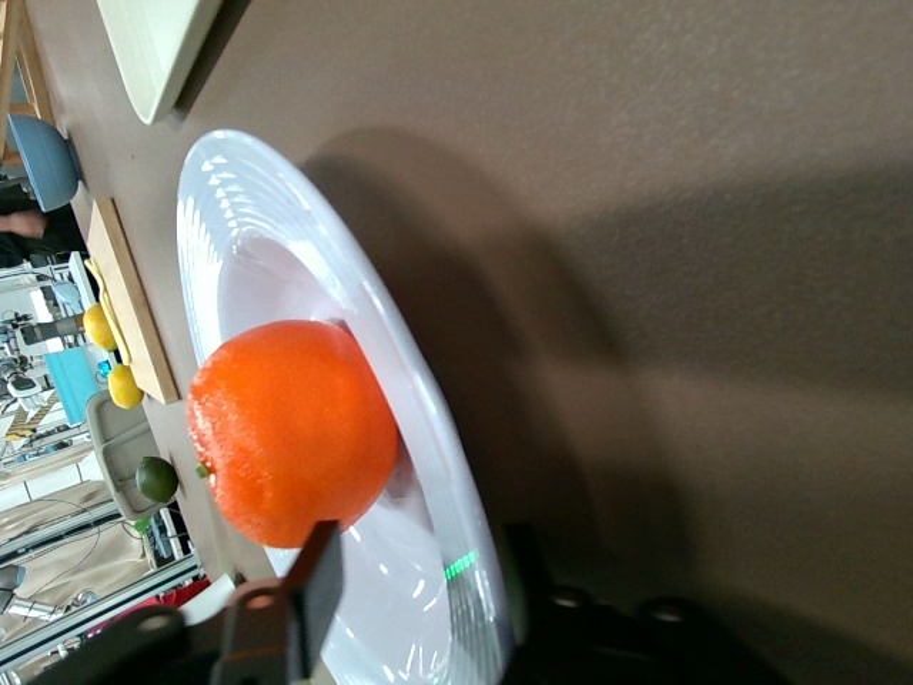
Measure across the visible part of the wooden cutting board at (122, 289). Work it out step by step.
Real size ≈ 24.1 cm
Opposite edges: (93, 203), (161, 401)
Size in the image = sqrt((161 - 93)^2 + (401 - 203)^2) = 209 px
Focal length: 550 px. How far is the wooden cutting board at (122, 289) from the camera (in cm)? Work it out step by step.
Depth = focal length * real size / size in the image = 550 * 24.1 / 209 = 63.4 cm
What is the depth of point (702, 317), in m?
0.095
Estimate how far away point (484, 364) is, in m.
0.147
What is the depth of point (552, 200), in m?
0.113
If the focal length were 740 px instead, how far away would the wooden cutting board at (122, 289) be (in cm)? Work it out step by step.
Depth = focal length * real size / size in the image = 740 * 24.1 / 209 = 85.3 cm
